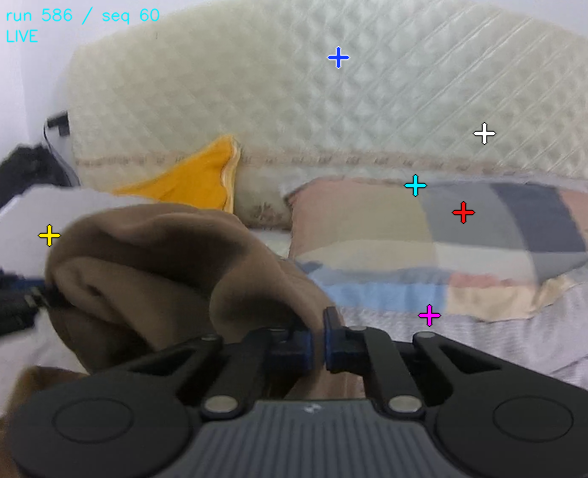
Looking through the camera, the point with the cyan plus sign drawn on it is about 56.3 cm away.
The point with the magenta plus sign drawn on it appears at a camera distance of 29.6 cm.
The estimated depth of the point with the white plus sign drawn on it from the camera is 53.4 cm.
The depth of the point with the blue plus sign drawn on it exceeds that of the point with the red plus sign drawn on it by 7.9 cm.
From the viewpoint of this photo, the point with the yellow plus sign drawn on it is 48.7 cm away.
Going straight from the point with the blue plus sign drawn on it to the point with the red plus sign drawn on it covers 38.9 cm.
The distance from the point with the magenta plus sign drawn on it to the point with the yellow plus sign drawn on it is 66.5 cm.
